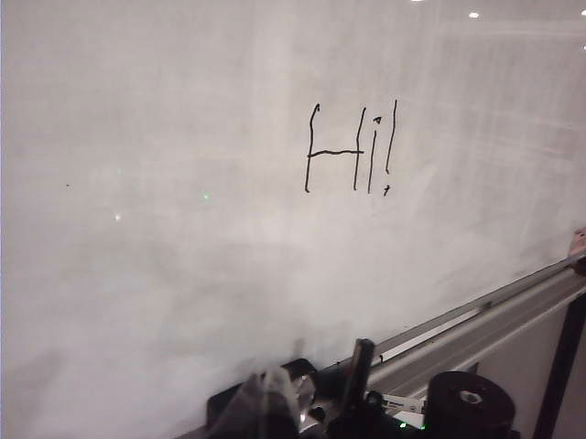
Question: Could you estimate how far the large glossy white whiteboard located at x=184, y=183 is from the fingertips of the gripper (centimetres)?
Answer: I estimate 26.6 cm.

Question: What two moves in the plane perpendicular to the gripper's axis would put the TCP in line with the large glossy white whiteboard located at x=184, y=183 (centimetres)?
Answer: It's 8.8 cm to the left and 5.8 cm down in the gripper's frame.

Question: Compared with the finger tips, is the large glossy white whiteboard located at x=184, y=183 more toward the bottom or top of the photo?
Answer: The large glossy white whiteboard located at x=184, y=183 is nearer the top of the photo than the finger tips.

